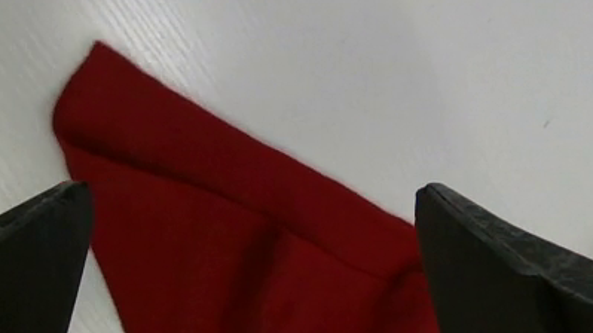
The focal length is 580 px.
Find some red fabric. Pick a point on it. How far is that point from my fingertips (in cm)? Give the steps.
Where the fingertips would meet: at (254, 193), depth ≈ 14.9 cm
Red fabric: at (271, 296), depth ≈ 32.7 cm
Ahead = object depth - fingertip depth = 32.7 - 14.9 = 17.8 cm
Right of the fingertips ≈ 0.2 cm
Down from the fingertips ≈ 7.7 cm
Total distance = sqrt(ahead^2 + right^2 + down^2) = sqrt(17.8^2 + 0.2^2 + 7.7^2) = 19.4 cm
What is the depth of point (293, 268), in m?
0.332
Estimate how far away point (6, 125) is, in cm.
29.2
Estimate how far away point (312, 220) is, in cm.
33.8
